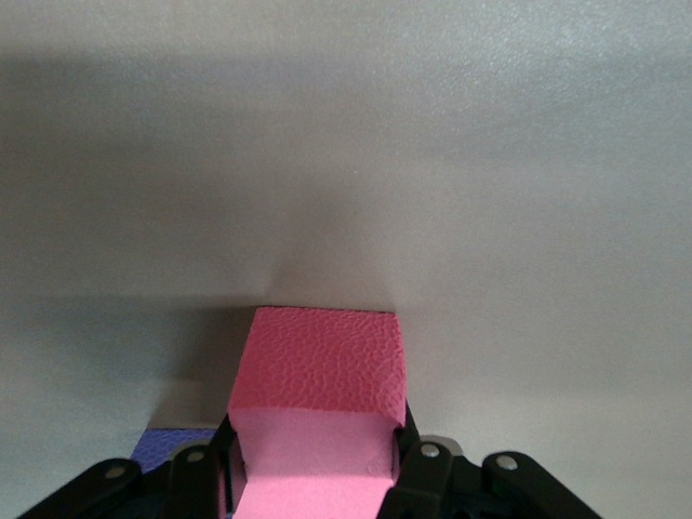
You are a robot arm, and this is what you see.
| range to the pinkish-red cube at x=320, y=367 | 13.6 centimeters |
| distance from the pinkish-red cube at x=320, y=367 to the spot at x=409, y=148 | 8.2 centimeters |
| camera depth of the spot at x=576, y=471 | 21.9 centimeters |
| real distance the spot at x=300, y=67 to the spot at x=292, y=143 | 2.5 centimeters |
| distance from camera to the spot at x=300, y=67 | 14.0 centimeters |
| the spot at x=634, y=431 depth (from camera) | 20.7 centimeters |
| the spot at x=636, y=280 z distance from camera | 17.2 centimeters |
